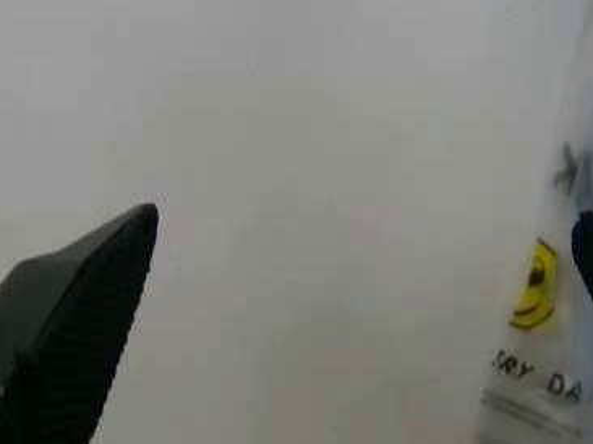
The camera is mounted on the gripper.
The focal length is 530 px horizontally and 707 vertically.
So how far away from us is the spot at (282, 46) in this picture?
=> 427 millimetres.
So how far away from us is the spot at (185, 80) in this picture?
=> 434 millimetres.
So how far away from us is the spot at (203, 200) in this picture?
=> 446 millimetres.
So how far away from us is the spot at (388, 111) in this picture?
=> 430 millimetres.
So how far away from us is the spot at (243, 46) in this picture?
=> 428 millimetres.
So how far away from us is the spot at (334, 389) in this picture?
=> 463 millimetres.
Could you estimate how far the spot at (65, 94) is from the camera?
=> 439 millimetres.
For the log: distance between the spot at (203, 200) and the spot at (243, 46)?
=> 101 millimetres.
